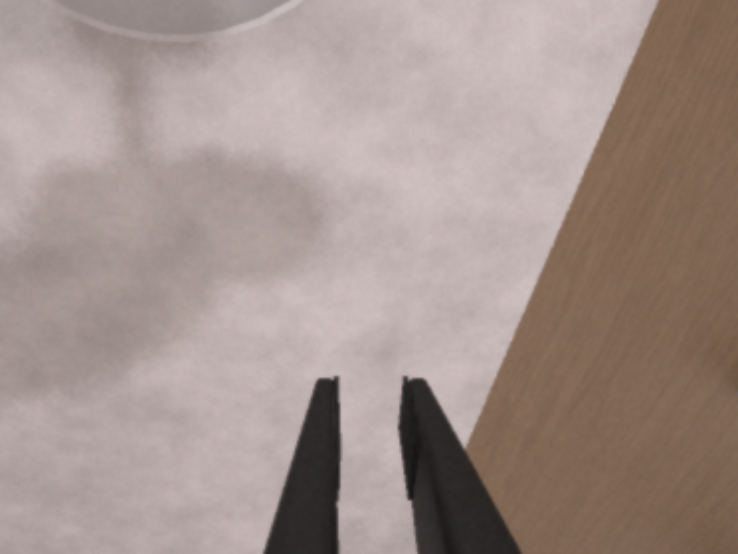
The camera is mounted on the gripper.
Input: Estimate, in the real 3D scene, the distance from the point at (52,183) to the point at (0,456). (in cm) No need to be exact.
Output: 27 centimetres.
Input: Is the point at (630,424) further away from the camera than the point at (202,216)? Answer yes or no.
Output: Yes.
Input: Note to self: check how much farther the point at (606,553) is from the camera than the point at (644,240). (in cm) No need to be exact.
Output: 79 centimetres.
Input: Of the point at (0,456) and the point at (52,183), which has the smaller depth?
Output: The point at (52,183).
Input: depth from camera for the point at (545,119)
(in cm) No need to be exact.
Output: 40 centimetres.
